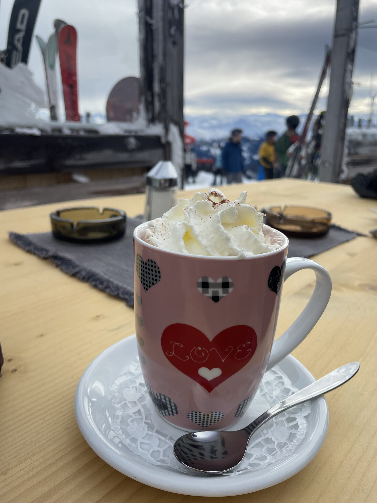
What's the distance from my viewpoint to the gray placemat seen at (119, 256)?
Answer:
About 0.563 m
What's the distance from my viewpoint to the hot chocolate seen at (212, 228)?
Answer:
About 0.271 m
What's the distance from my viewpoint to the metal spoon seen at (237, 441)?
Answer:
About 0.256 m
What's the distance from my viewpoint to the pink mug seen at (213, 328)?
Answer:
About 0.254 m
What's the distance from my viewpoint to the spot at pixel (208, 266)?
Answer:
About 0.245 m
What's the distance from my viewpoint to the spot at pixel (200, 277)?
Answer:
About 0.247 m
